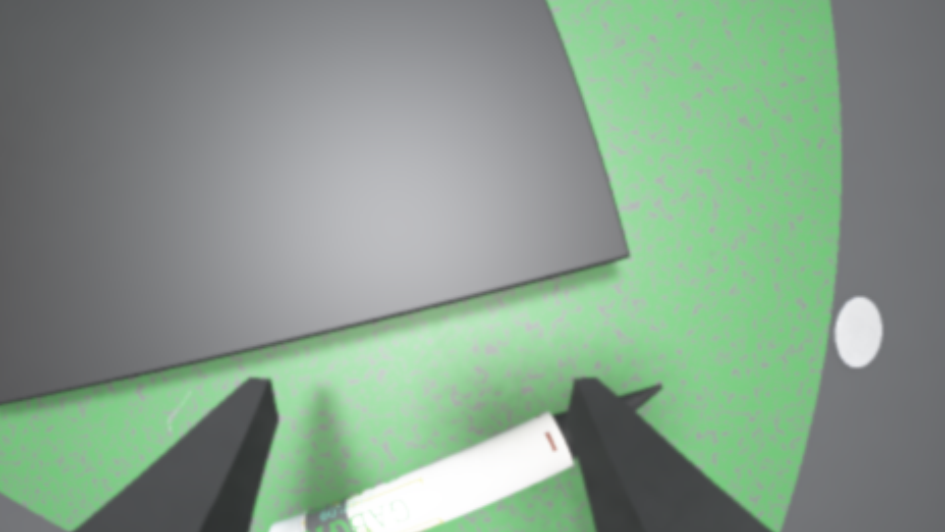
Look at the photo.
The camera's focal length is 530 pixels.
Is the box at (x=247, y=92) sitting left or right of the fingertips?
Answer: left
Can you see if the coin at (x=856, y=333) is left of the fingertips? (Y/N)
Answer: N
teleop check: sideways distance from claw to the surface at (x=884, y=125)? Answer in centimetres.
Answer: right 16.8 cm
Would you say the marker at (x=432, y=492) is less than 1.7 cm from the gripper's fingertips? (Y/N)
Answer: N
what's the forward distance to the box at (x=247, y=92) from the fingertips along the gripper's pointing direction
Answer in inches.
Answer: about 1.9 in
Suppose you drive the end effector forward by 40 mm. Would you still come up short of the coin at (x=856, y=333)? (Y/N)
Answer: N
